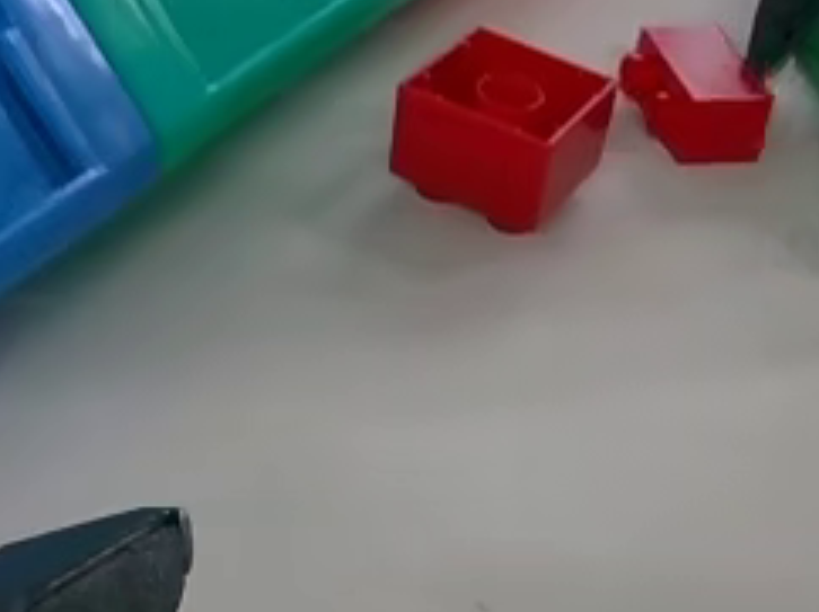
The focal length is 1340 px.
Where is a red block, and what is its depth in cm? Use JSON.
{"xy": [499, 133], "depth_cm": 23.9}
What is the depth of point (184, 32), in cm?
21.0
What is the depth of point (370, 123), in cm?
27.0
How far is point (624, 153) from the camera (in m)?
0.28
